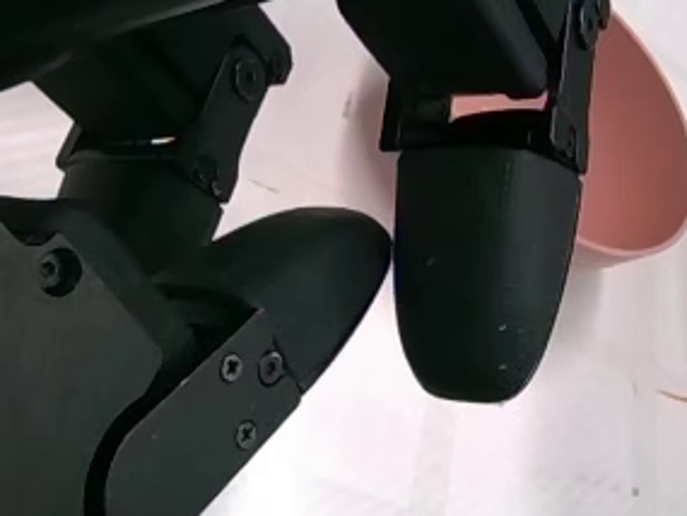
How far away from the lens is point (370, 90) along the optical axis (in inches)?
13.24

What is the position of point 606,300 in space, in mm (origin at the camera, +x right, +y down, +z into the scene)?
(100, 16, 357)

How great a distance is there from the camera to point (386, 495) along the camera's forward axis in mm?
273

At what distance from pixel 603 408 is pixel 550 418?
2.7cm

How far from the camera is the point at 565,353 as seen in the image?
1.093 ft

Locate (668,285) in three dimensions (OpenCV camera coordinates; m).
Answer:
(0.133, 0.012, 0.382)

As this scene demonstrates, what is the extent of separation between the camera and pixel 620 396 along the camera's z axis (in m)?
0.339

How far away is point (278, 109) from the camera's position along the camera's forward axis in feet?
1.013

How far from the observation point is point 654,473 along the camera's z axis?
1.092ft

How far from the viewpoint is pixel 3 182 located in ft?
0.825

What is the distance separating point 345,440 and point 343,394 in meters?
0.013

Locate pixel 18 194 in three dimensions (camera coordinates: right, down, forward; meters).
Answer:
(-0.081, -0.017, 0.253)

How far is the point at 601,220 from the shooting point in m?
0.349

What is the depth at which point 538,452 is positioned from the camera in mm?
308
